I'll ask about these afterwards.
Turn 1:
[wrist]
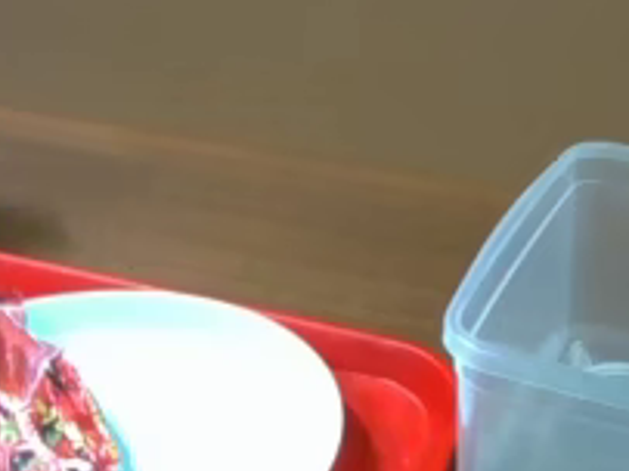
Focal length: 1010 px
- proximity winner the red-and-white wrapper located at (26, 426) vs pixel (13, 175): the red-and-white wrapper located at (26, 426)
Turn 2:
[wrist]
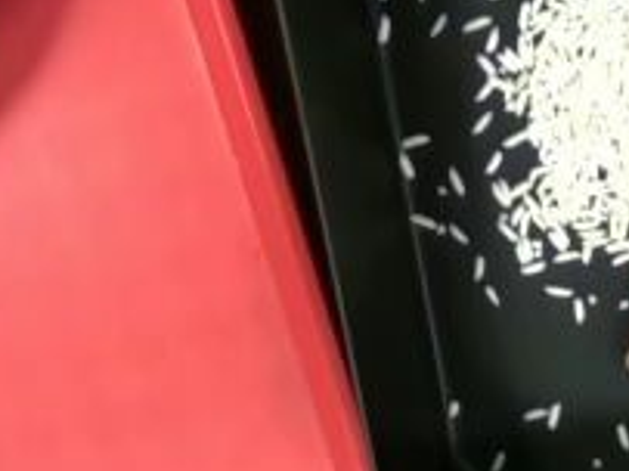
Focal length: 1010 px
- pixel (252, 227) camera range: 252 mm
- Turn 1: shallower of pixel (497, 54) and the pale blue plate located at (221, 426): the pale blue plate located at (221, 426)
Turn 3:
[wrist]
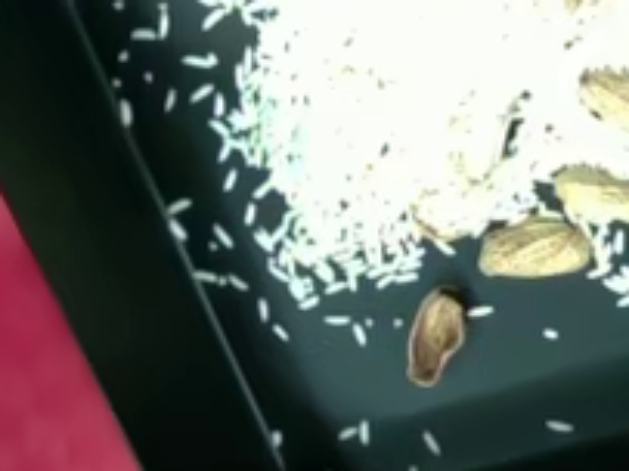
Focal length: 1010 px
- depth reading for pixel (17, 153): 243 mm
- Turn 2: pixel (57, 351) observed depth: 274 mm
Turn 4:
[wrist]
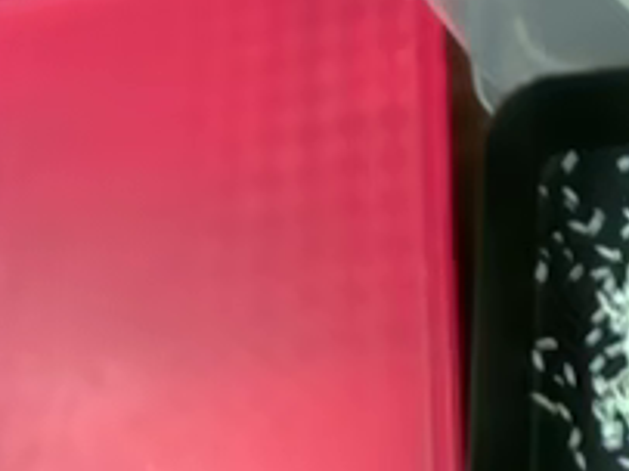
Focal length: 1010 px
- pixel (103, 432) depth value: 404 mm
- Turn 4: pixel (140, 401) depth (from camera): 402 mm
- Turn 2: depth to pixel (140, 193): 257 mm
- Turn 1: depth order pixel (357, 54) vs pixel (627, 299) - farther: pixel (357, 54)
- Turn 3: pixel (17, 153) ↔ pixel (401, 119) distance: 85 mm
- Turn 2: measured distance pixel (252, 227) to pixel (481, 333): 61 mm
